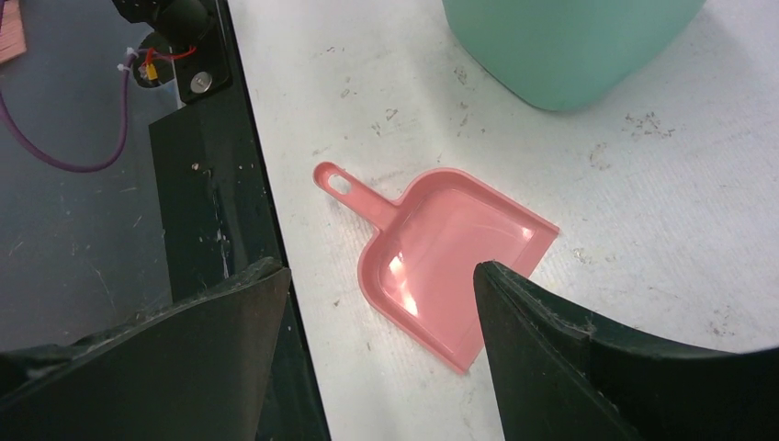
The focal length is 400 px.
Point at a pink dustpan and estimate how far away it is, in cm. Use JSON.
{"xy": [453, 225], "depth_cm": 36.0}
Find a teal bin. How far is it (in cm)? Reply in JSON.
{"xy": [558, 48], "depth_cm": 26.7}
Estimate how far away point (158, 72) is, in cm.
50.8
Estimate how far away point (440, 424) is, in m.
0.32
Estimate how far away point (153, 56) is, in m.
0.51
